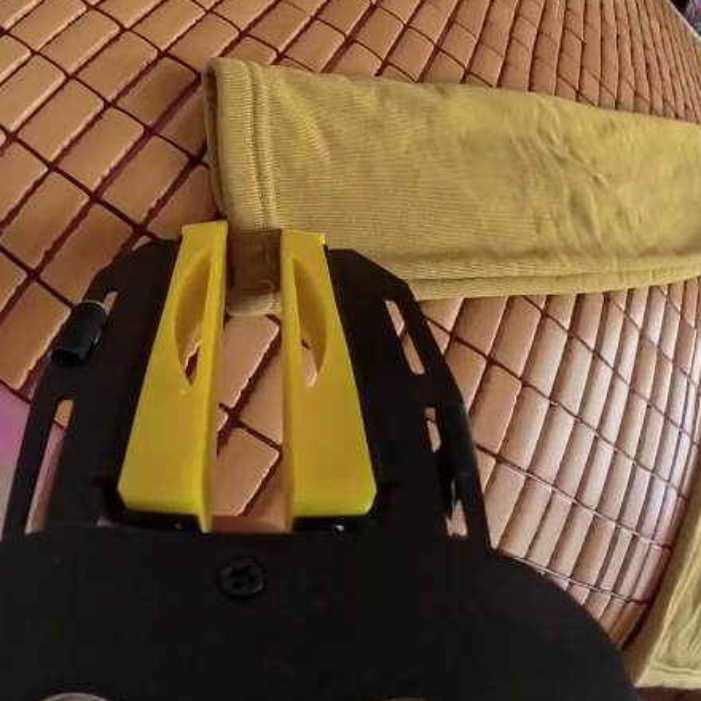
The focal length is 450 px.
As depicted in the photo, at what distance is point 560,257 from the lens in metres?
0.242

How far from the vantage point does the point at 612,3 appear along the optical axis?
378mm

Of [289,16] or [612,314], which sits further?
[612,314]

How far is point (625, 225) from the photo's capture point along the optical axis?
278mm

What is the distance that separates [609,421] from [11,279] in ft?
1.046

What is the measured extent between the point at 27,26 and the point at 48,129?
64mm

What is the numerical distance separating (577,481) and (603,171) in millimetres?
199

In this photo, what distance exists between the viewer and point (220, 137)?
162mm

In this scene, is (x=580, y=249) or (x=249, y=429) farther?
(x=580, y=249)

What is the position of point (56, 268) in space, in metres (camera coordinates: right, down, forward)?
(-0.109, -0.026, 0.143)

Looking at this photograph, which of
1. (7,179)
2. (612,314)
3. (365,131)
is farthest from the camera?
(612,314)

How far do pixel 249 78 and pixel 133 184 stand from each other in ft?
0.230

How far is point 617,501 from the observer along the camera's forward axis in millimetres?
262

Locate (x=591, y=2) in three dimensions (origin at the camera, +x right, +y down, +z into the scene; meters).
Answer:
(0.282, -0.339, 0.351)

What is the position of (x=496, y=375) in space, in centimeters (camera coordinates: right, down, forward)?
(7.2, 1.4, 22.3)

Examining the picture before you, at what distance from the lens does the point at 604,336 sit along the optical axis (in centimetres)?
26.4

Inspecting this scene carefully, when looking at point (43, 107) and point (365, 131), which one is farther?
point (365, 131)

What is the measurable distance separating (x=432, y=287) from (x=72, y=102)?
0.182 metres

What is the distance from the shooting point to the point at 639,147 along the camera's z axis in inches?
11.72

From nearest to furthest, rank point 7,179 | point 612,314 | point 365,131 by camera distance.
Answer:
point 7,179, point 365,131, point 612,314

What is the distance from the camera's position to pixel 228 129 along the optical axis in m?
0.162

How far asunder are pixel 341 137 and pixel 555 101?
0.565 ft

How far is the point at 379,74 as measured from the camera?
0.709ft
